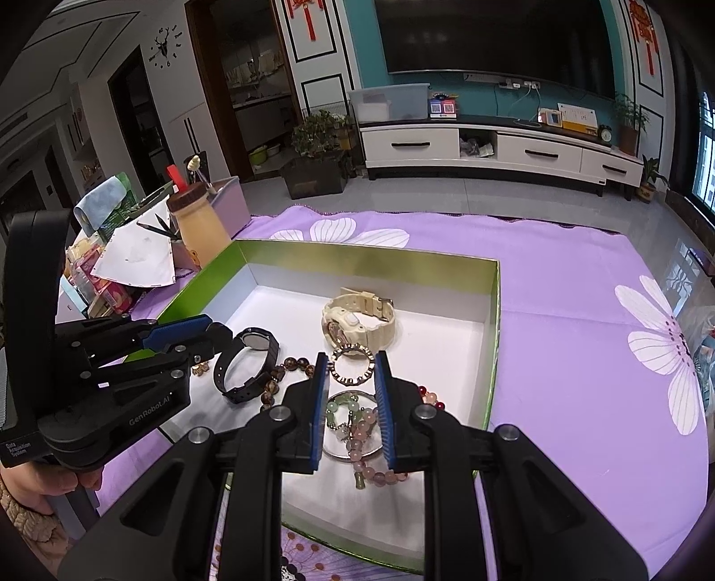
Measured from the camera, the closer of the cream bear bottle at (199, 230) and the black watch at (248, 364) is the black watch.
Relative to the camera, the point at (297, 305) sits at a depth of 30.0 centimeters.
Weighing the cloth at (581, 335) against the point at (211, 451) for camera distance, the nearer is the point at (211, 451).
